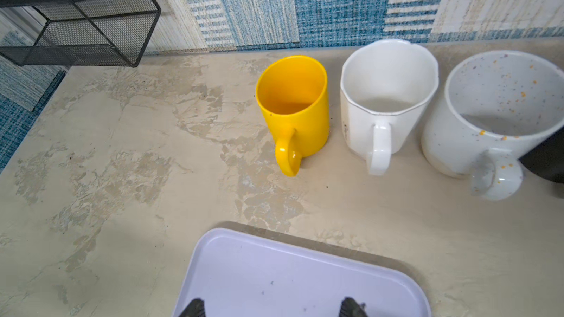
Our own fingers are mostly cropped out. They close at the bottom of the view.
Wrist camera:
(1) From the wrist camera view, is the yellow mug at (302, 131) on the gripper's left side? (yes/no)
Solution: no
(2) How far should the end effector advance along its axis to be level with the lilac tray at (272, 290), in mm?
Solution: Looking down the gripper's axis, the fingertips are behind the lilac tray at (272, 290) by 132mm.
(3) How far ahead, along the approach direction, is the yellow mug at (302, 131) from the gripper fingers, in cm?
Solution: Depth-wise, along the approach, the yellow mug at (302, 131) lies in front of the fingers by 20.2cm.
